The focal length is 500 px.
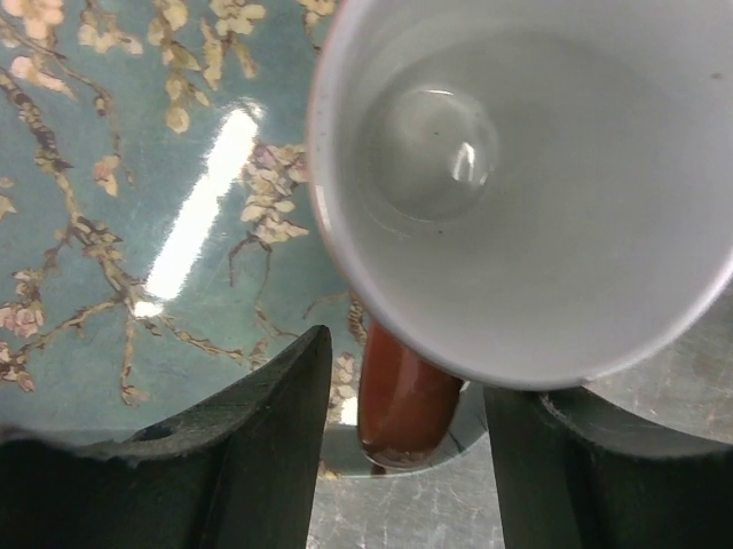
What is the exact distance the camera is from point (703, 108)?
85 mm

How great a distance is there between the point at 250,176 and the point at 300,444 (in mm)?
97

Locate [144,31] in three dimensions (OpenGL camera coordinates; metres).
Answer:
(-0.069, 0.076, -0.160)

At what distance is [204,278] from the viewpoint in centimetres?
17.8

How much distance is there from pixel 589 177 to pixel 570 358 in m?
0.048

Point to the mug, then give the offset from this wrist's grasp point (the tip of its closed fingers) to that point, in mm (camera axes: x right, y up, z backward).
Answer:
(542,183), offset (35, 43, 21)

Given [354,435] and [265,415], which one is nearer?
[265,415]

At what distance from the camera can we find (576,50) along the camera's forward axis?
0.334ft

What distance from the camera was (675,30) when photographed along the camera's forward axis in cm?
8.2

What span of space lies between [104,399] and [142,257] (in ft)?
0.180

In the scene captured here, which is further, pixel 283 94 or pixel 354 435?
pixel 354 435

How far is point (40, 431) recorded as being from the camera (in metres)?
0.186

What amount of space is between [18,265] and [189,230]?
0.056 metres

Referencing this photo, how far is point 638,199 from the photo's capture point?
9.8 centimetres

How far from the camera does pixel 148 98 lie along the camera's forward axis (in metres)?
0.164

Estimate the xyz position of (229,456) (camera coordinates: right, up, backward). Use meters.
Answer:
(-0.019, -0.025, -0.070)

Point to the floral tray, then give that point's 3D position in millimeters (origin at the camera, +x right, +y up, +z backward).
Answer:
[55,229], at (-102, 15, -171)

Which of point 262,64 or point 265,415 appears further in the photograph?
point 262,64

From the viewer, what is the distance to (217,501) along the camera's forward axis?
6.5 cm
